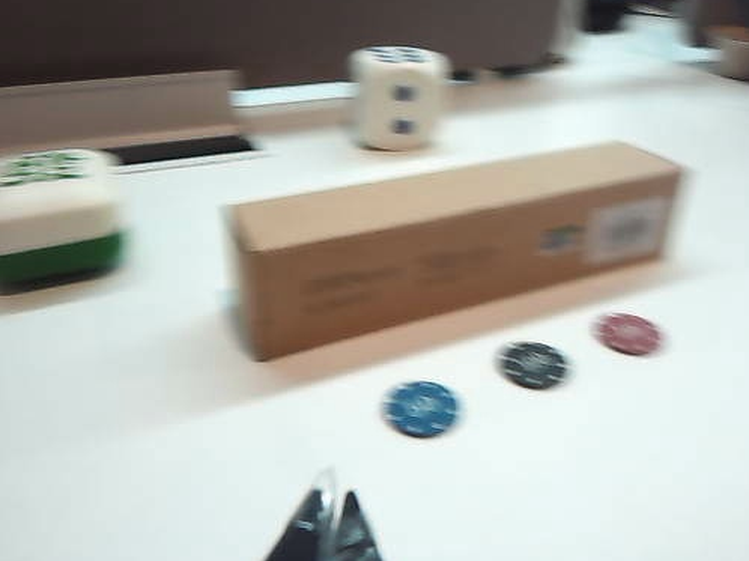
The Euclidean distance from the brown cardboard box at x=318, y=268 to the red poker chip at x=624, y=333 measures 18.2 centimetres.
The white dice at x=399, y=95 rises 7.9 centimetres from the table.
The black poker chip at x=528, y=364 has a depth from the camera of 36.9 centimetres.
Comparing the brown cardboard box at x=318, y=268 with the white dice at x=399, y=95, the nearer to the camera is the brown cardboard box.
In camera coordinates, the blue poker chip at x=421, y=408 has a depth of 33.7 centimetres.
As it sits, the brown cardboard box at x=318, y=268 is 6.7 centimetres tall.
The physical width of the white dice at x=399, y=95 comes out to 8.2 centimetres.
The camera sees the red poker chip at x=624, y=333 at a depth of 39.7 centimetres.
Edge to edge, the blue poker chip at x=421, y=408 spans 3.6 centimetres.
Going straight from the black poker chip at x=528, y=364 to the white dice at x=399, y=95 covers 33.2 centimetres.
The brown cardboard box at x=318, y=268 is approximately 8.5 centimetres in width.
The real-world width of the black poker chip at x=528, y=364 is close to 3.7 centimetres.
